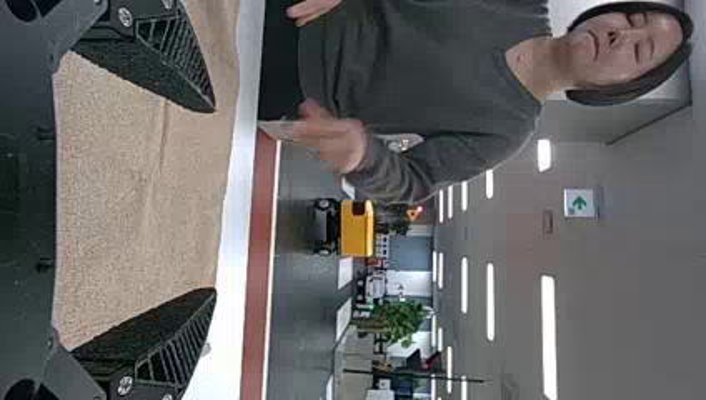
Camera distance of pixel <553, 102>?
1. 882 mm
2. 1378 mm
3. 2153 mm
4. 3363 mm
3
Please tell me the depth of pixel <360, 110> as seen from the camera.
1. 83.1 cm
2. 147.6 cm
1
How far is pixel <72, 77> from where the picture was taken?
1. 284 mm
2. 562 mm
1
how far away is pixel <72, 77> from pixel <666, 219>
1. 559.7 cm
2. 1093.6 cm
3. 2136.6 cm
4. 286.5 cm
4
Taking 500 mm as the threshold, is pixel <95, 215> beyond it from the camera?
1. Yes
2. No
2
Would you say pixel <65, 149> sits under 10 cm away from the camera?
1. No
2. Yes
1
